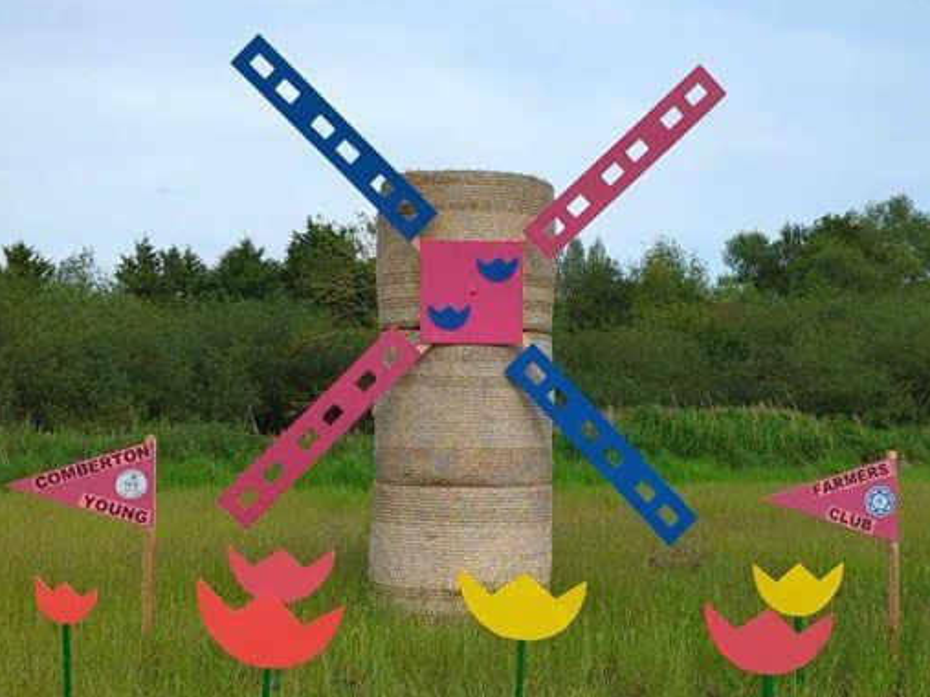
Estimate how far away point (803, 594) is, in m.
5.62
